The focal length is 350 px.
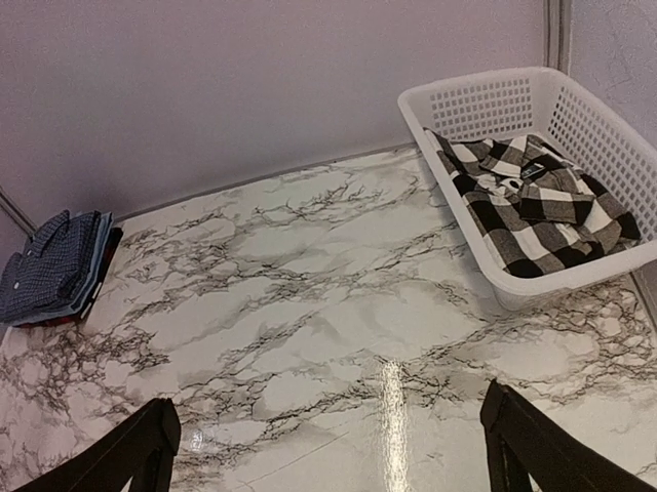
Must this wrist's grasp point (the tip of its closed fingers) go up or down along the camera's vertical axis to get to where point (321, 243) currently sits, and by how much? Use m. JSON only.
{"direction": "up", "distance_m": 0.052}

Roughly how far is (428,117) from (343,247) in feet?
0.734

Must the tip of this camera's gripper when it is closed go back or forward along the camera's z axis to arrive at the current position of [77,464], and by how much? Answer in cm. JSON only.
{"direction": "back", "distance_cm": 3.9}

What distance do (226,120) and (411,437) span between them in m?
0.511

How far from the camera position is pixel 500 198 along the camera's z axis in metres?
0.358

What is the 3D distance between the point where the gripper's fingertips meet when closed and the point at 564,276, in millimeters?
223

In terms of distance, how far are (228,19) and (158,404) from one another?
0.489 meters

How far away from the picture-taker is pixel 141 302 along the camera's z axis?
489 mm

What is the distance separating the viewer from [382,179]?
1.662 ft

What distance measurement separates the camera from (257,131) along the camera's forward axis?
55.5 centimetres

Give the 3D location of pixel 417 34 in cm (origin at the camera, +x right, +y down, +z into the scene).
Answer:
(13.6, -29.3, 42.4)

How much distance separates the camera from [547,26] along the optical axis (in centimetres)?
37.8

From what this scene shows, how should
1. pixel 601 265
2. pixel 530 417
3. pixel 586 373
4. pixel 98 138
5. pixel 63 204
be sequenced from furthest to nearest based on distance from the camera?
pixel 63 204 → pixel 98 138 → pixel 586 373 → pixel 601 265 → pixel 530 417

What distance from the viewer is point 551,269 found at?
0.287 metres

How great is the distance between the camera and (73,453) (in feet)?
1.116

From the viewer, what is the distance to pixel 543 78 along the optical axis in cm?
41.3

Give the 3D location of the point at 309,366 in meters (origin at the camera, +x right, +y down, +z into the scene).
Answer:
(-0.011, 0.127, 0.351)

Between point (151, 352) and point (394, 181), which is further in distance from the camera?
point (394, 181)

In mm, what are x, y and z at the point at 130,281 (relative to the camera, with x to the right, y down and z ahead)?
(-313, 63, 528)

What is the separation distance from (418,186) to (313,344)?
0.261 m

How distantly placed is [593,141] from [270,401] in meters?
0.504

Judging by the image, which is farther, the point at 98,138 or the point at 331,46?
the point at 98,138

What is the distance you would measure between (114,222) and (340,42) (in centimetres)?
57.8

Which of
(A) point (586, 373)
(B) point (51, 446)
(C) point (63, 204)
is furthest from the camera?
(C) point (63, 204)

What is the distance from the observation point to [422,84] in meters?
0.483

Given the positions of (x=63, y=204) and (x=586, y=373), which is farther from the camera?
(x=63, y=204)

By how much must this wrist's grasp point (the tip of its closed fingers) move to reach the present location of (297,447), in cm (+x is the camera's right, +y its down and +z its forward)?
(-2.3, 14.2, 20.3)
